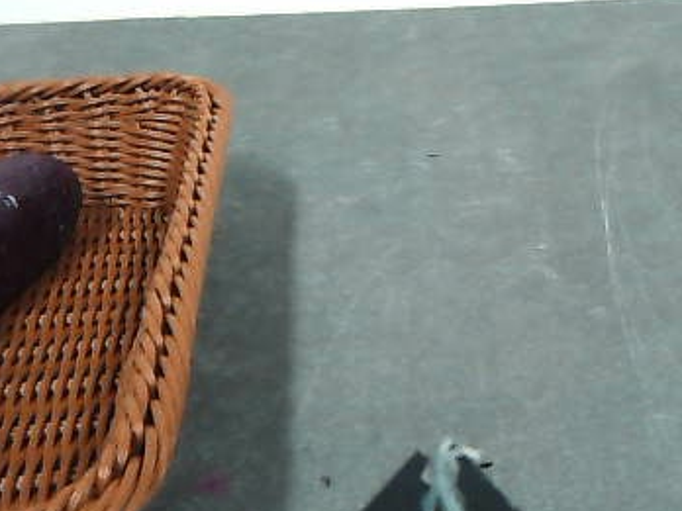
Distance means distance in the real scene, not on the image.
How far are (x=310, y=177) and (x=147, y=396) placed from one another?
25.7 cm

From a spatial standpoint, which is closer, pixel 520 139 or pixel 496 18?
pixel 520 139

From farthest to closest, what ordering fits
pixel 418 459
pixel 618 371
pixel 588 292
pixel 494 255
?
1. pixel 494 255
2. pixel 588 292
3. pixel 618 371
4. pixel 418 459

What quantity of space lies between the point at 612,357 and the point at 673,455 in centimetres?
5.4

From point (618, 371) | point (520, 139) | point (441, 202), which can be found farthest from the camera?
point (520, 139)

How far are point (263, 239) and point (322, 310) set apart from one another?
2.61 inches

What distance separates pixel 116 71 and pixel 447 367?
1.277 feet

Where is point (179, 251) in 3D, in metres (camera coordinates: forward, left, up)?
(0.292, 0.051, 0.001)

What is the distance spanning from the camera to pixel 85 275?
1.245ft

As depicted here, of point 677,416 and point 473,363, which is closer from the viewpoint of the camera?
point 677,416

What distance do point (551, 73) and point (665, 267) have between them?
0.801ft

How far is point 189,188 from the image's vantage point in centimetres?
33.3

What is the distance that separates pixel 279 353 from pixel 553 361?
0.105 meters

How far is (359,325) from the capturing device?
35.5cm

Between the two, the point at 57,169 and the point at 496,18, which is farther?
the point at 496,18

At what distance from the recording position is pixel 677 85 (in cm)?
55.6

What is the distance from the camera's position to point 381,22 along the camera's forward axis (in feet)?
2.278

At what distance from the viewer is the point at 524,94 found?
555 mm

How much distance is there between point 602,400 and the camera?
12.05 inches

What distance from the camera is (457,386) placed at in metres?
0.319

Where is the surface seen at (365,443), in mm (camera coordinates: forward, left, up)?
(297, -8, -64)

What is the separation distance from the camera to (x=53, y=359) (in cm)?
33.2

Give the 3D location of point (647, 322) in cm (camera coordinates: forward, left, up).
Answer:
(34.3, -12.3, -2.7)
